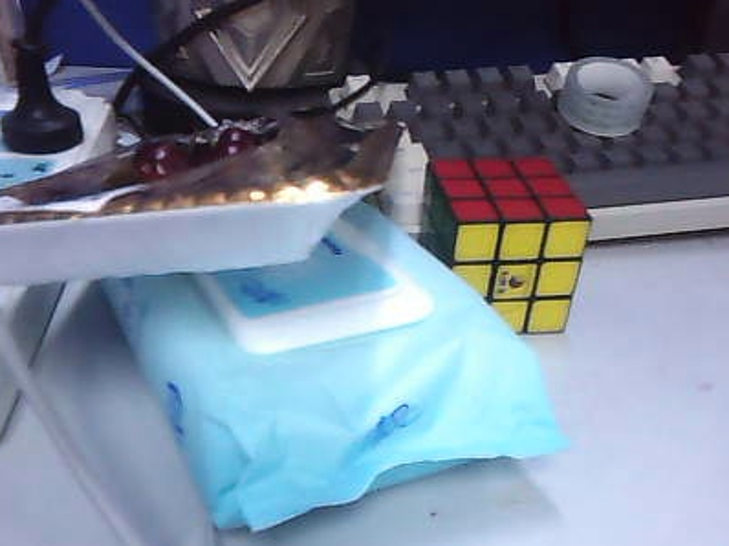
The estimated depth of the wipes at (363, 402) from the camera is 24.5 centimeters.
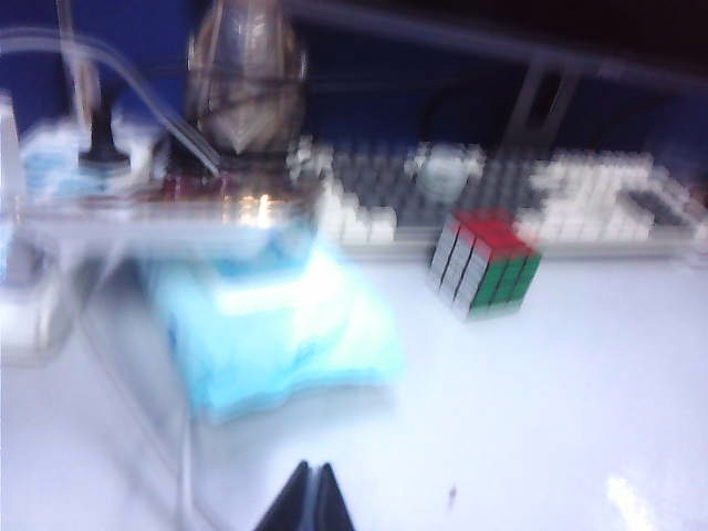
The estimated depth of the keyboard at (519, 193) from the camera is 48.6 centimeters.
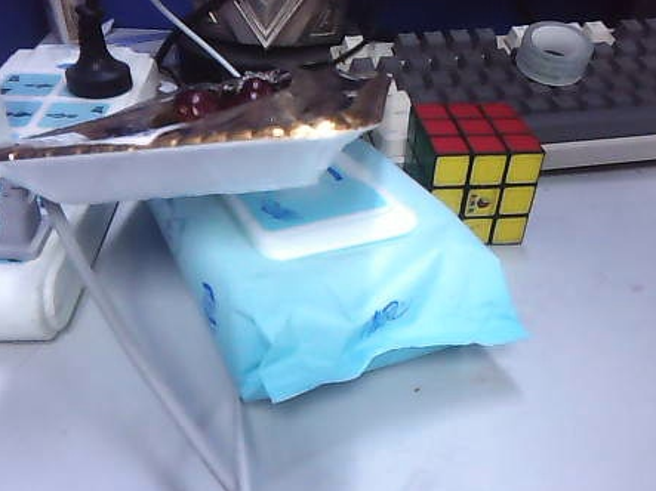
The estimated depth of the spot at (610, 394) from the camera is 27.2 centimeters.
